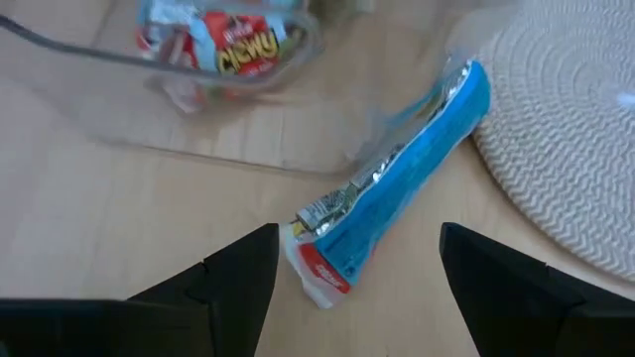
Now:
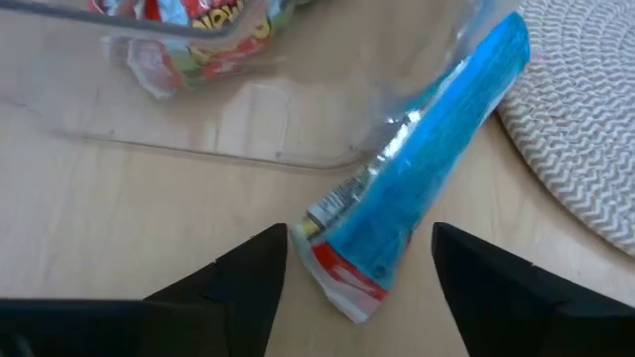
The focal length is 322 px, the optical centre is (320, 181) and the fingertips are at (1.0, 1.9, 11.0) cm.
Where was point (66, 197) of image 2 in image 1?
[109, 194]
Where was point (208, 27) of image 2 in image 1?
[231, 56]
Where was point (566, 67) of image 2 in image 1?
[528, 96]
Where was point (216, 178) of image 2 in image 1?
[231, 181]
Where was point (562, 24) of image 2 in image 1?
[526, 59]
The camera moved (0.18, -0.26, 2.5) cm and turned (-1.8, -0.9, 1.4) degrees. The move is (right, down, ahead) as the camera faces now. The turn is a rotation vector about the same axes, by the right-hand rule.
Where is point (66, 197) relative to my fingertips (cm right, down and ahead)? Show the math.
Same point in image 1: (109, 194)
Lens distortion: small
With the camera's turn undone = (109, 194) rotated by (1.8, 0.9, -1.4) degrees = (117, 189)
Disparity in x = 117 - 66 = 51 px
Pixels from centre = 117 - 320 = -203 px
Depth = (focal length * move right - pixels from centre * move ahead) / disparity = (322 * 0.18 - (-203) * 2.5) / 51 = (57.96 - (-507.5)) / 51 = 565.46 / 51 = 11.1 cm
Right of the camera ~ -8.9 cm
Down from the camera ~ 0.6 cm
From the fingertips = (right, down, depth) - fingertips = (-8.9, 0.6, 11.1) - (1.0, 1.9, 11.0) = (-9.9, -1.3, 0.1) cm
Between the fingers? no
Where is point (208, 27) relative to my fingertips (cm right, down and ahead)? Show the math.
Same point in image 1: (231, 56)
Lens distortion: small
With the camera's turn undone = (231, 56) rotated by (1.8, 0.9, -1.4) degrees = (232, 47)
Disparity in x = 232 - 208 = 24 px
Pixels from centre = 232 - 320 = -88 px
Depth = (focal length * move right - pixels from centre * move ahead) / disparity = (322 * 0.18 - (-88) * 2.5) / 24 = (57.96 - (-220)) / 24 = 277.96 / 24 = 11.6 cm
Right of the camera = (x - centre x) * depth / focal length = (208 - 320) * 11.6 / 322 = -4.0 cm
Down from the camera = (y - centre y) * depth / focal length = (27 - 181) * 11.6 / 322 = -5.5 cm
From the fingertips = (right, down, depth) - fingertips = (-4.0, -5.5, 11.6) - (1.0, 1.9, 11.0) = (-5.0, -7.4, 0.6) cm
Between the fingers? no
